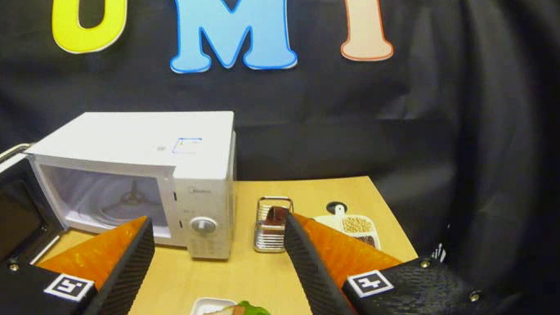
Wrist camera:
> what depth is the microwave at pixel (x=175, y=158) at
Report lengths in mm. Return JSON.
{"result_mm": 414}
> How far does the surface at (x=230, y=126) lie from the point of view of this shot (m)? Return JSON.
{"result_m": 0.576}
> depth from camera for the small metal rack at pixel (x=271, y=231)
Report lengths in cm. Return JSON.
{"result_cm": 53.2}
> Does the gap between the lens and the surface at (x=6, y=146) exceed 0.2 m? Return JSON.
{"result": true}
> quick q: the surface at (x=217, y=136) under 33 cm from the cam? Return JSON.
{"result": false}
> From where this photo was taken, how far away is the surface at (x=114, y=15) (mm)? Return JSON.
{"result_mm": 497}
